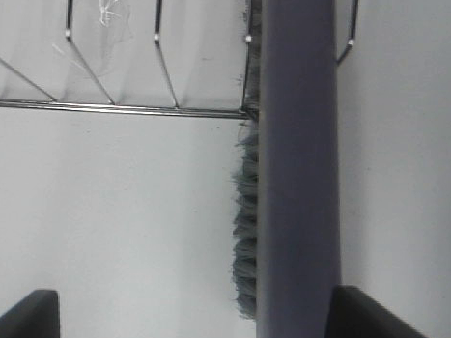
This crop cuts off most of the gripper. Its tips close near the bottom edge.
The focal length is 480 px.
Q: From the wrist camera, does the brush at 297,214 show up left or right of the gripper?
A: right
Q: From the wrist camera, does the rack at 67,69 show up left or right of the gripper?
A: left
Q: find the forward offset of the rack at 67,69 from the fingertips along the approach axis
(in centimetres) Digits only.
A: 22.8
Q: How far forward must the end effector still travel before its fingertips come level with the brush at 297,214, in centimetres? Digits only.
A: 8.0
